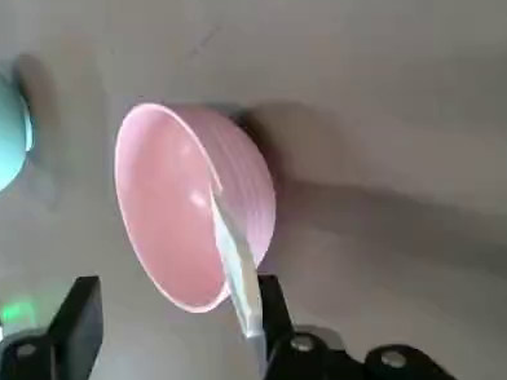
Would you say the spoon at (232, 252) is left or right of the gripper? right
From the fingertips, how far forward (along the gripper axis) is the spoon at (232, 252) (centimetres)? about 2.1 cm
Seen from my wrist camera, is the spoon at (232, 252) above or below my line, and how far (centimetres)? 0.5 cm up
